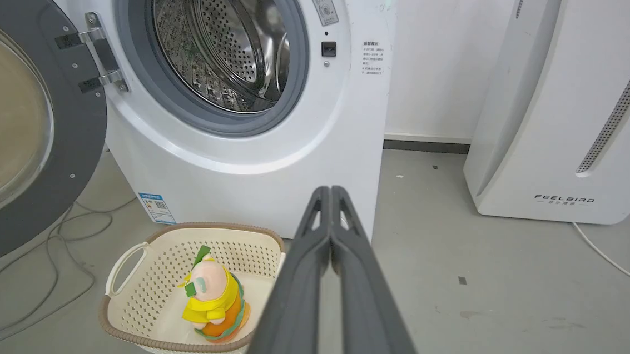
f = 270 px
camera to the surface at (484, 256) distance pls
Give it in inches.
Somewhere near 25.6 inches.
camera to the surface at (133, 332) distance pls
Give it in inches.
Somewhere near 19.4 inches.
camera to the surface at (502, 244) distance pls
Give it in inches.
Somewhere near 26.6 inches.
